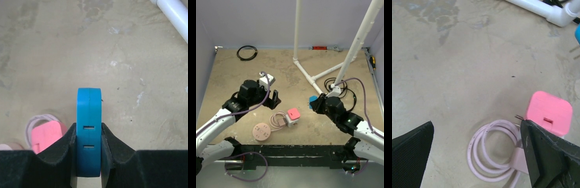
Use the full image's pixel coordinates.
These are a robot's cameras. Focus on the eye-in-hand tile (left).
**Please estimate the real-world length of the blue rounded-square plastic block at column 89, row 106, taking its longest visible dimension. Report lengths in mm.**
Roughly 60 mm at its longest.

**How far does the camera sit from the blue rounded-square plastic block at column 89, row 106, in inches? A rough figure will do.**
It's roughly 4 in from the lens.

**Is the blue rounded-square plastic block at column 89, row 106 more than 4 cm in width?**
Nope.

